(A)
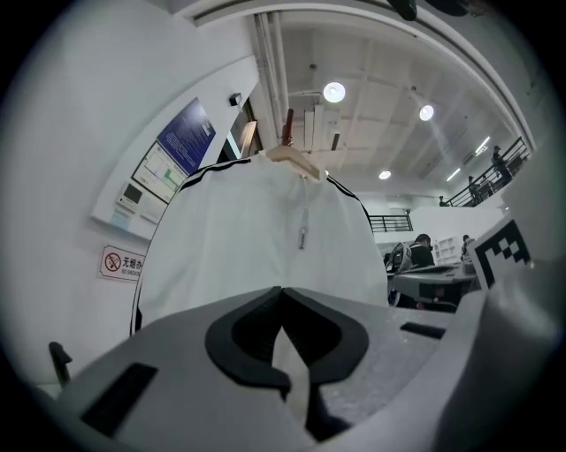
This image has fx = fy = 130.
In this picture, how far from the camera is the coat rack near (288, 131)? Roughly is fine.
Approximately 37 cm.
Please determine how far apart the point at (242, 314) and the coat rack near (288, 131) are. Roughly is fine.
Approximately 45 cm.
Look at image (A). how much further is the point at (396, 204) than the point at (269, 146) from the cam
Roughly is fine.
Approximately 197 cm.
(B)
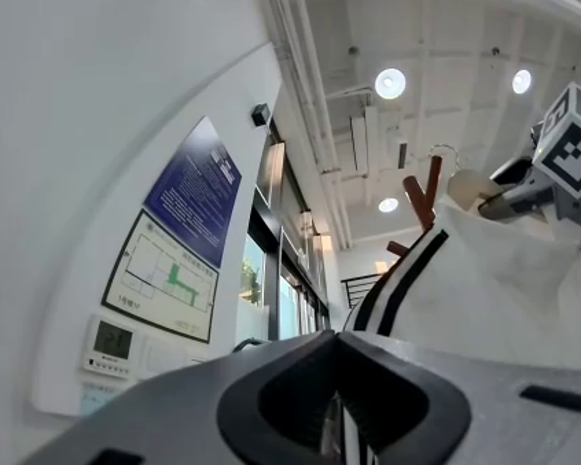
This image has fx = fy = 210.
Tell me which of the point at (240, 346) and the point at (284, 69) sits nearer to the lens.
The point at (240, 346).
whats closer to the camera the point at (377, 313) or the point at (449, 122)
The point at (377, 313).
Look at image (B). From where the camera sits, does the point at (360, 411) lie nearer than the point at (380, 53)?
Yes.
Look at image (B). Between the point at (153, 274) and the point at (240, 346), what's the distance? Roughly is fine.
Approximately 37 cm.
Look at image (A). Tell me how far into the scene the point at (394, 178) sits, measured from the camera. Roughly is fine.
Approximately 517 cm.
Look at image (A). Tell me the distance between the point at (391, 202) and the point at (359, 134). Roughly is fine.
Approximately 387 cm.
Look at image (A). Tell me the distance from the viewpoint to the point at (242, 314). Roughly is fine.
Approximately 6 cm.
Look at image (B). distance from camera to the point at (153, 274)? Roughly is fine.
Approximately 41 cm.
